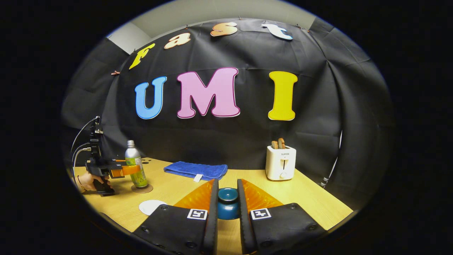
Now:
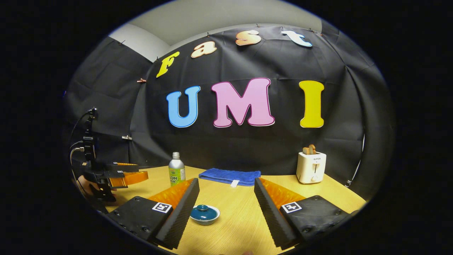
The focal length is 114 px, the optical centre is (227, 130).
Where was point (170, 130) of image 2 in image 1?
[137, 122]
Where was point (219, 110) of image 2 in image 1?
[183, 100]
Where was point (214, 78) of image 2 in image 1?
[182, 68]
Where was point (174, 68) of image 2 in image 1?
[146, 59]
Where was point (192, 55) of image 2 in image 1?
[165, 46]
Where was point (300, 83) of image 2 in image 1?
[270, 73]
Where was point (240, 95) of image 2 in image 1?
[205, 85]
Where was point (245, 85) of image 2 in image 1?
[211, 74]
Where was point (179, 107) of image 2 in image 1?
[146, 98]
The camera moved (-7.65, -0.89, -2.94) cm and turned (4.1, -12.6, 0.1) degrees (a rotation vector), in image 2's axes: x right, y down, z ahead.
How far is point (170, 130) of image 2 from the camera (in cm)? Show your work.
In image 1: (137, 122)
Lens distortion: too large to triangulate
Depth ≈ 97.0 cm
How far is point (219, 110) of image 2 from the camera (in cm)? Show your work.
In image 1: (183, 100)
Lens distortion: too large to triangulate
Depth ≈ 79.2 cm
